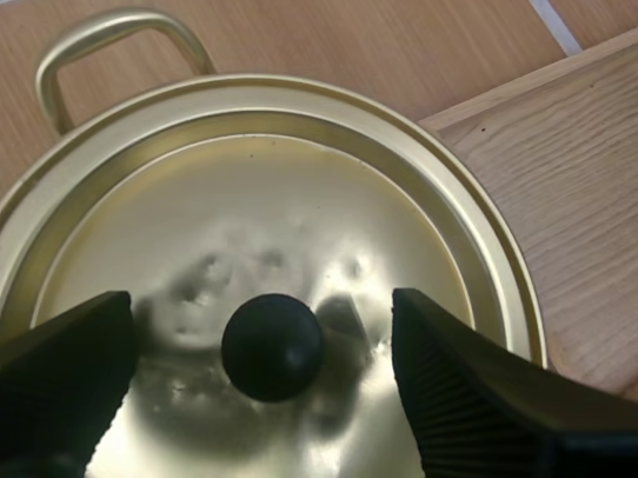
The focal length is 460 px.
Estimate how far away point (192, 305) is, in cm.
12.9
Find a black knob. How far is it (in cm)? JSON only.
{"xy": [271, 346], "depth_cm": 10.5}
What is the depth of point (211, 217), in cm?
14.0
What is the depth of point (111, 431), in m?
0.120
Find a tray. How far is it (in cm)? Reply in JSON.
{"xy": [585, 207], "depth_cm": 23.0}
